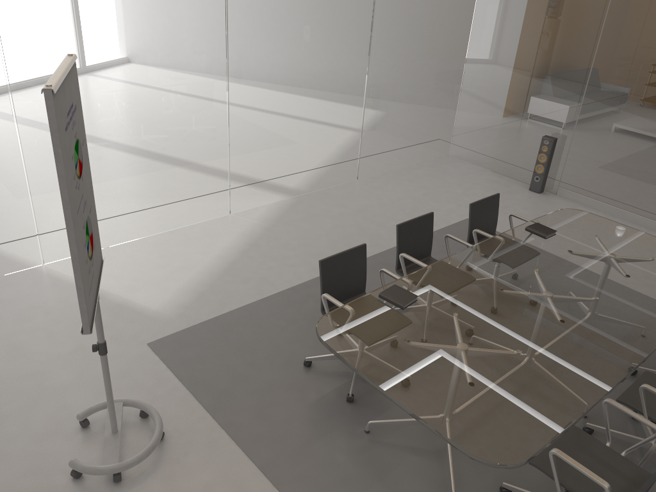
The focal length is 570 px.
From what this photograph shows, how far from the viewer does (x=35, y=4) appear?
161 inches

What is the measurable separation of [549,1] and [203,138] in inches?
171

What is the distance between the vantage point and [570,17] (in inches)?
255

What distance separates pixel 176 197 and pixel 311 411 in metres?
2.81

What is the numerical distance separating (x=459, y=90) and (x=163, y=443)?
6.25 meters

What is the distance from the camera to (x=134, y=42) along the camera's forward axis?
465cm

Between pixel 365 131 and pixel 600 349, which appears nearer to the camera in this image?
pixel 600 349

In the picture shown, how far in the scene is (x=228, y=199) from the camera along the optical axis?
19.5 ft

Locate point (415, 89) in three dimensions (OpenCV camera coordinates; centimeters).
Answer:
(111, -199, 721)

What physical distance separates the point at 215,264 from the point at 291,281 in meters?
0.72

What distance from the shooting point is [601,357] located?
3.08m

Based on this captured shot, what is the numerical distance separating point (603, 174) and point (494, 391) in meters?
4.81

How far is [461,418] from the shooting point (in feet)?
8.55

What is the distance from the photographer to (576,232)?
4.49m

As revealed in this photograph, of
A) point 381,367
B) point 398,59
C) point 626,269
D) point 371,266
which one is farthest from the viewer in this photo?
point 398,59

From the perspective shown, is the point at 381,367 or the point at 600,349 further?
the point at 600,349

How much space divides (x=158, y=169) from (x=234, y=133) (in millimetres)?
861

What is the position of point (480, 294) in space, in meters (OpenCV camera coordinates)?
(0.96, 0.30, 3.57)

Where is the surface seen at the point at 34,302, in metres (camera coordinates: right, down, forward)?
(-2.27, 0.43, 4.41)

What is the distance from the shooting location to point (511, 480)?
10.5ft

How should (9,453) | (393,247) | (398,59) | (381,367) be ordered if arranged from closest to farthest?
1. (381,367)
2. (9,453)
3. (393,247)
4. (398,59)

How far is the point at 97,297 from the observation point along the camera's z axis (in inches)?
107

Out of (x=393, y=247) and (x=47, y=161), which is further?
(x=393, y=247)
